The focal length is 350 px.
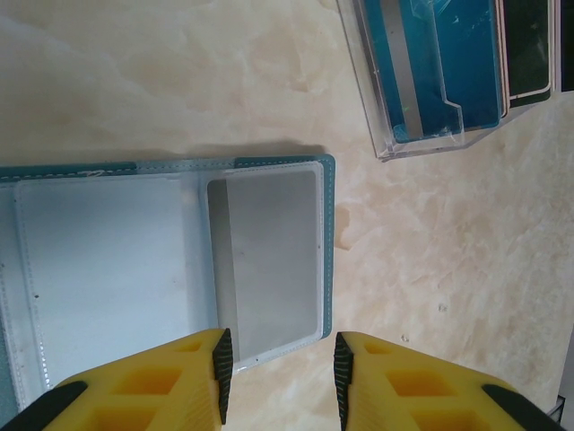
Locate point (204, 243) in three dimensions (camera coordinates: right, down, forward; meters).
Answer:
(-0.031, 0.010, 0.144)

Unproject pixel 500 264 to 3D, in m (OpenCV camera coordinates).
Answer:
(0.222, 0.046, 0.354)

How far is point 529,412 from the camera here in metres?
0.055

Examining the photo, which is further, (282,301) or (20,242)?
(282,301)

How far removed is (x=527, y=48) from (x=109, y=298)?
228 mm

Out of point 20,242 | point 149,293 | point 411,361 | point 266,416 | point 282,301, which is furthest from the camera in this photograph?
point 266,416

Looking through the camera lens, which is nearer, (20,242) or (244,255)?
(20,242)

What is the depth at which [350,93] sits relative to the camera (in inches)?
7.68

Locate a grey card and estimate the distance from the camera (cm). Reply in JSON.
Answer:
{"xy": [269, 260], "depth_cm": 16.2}

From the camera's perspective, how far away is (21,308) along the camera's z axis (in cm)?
11.1

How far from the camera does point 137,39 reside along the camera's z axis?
0.128 metres

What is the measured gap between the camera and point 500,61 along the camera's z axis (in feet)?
0.562

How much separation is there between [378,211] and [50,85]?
0.182 meters

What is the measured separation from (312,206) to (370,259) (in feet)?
0.258

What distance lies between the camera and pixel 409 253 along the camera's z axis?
0.254 m

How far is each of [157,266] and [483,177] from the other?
28.5cm

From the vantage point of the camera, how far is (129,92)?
13.0cm

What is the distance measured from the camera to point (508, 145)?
323 mm
